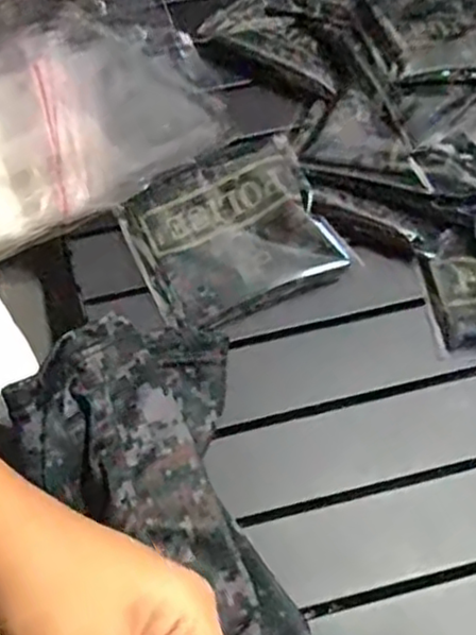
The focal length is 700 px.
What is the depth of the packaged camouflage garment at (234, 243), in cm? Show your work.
Opposite edges: (165, 324), (343, 241)
Physical span ≈ 14.2 cm
Apparent span = sqrt((343 - 165)^2 + (324 - 241)^2) = 196 px
Distance from the camera = focal length * physical span / apparent span = 700 * 14.2 / 196 = 50.7 cm
